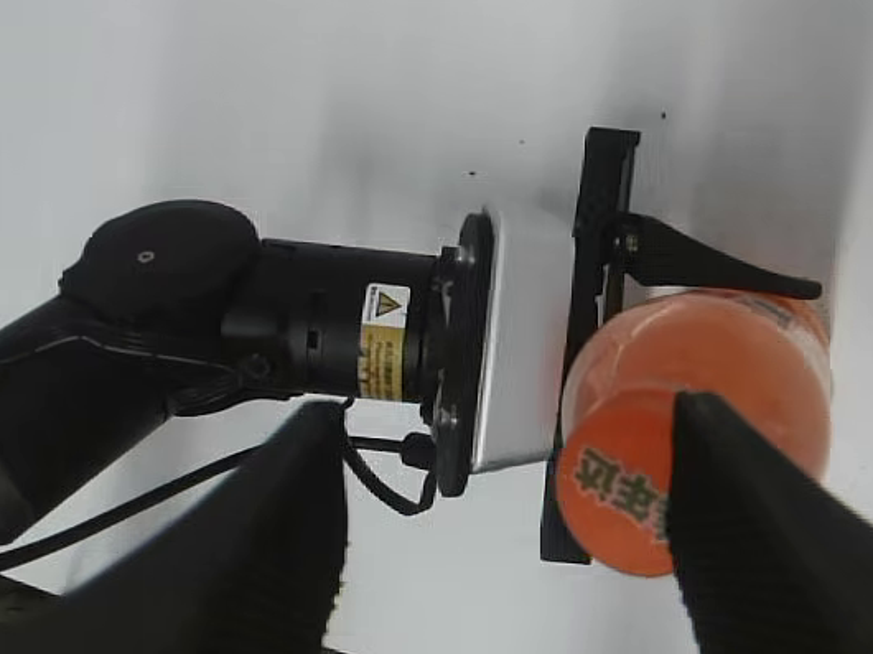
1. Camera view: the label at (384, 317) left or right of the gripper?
The label at (384, 317) is positioned to the gripper's left.
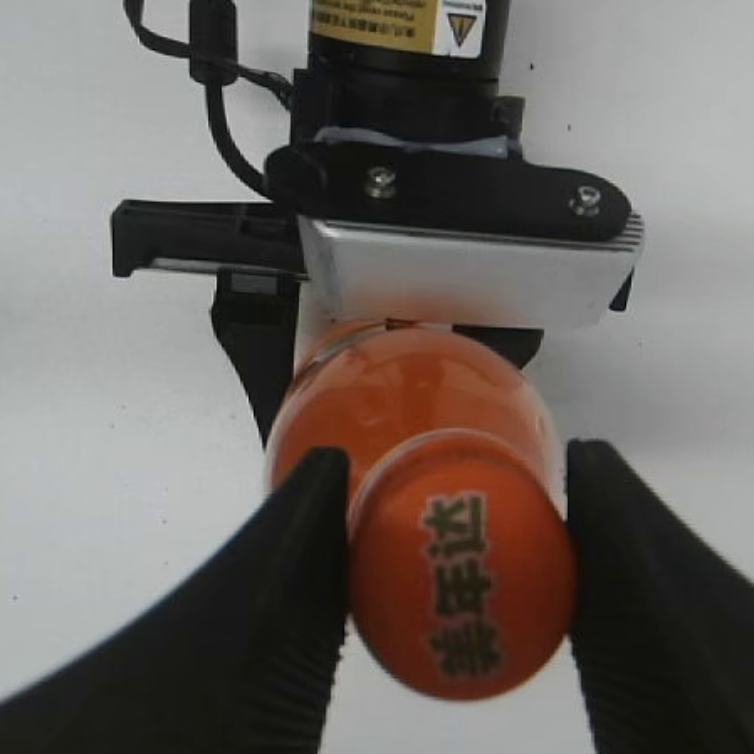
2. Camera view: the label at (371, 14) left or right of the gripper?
The label at (371, 14) is positioned to the gripper's left.
